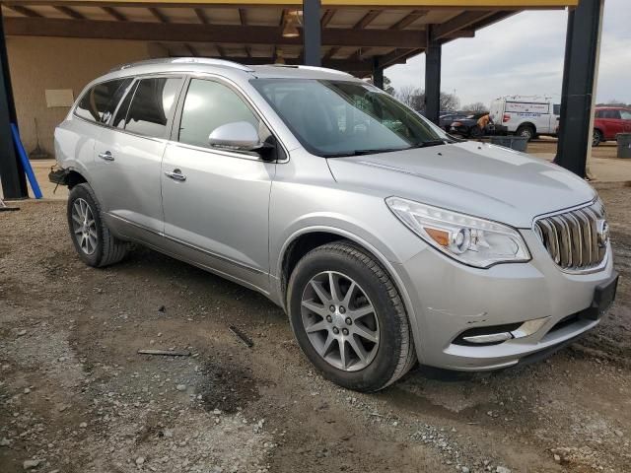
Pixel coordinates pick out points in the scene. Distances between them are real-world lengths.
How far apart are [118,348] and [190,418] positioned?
1.00 meters

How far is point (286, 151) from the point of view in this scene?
3.12m

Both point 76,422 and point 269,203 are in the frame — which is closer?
point 76,422

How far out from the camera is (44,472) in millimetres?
2264

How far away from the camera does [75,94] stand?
15.6 metres

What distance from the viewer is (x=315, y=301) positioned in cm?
297

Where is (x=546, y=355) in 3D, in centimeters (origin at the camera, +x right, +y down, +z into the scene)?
(114, 59, 259)

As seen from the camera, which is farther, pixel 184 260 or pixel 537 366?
pixel 184 260

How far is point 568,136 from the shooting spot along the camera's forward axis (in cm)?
898

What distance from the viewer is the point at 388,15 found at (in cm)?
1213

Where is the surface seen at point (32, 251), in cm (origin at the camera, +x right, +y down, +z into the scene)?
(-301, 16, 557)

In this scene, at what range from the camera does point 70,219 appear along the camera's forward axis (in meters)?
5.15

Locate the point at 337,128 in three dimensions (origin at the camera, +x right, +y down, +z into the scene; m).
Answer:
(0.15, -0.71, 3.43)

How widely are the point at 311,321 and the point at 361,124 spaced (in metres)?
1.40

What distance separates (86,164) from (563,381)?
4.13 meters

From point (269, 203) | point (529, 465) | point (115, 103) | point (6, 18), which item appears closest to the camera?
point (529, 465)

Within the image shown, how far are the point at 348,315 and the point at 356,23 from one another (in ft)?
39.5

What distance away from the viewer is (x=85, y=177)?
15.6 ft

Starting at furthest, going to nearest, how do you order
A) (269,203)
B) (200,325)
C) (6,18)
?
1. (6,18)
2. (200,325)
3. (269,203)

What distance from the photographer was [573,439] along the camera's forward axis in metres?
2.49

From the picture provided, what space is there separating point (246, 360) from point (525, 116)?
24.1 meters

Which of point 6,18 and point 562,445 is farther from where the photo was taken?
point 6,18

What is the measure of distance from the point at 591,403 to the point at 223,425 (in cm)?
193
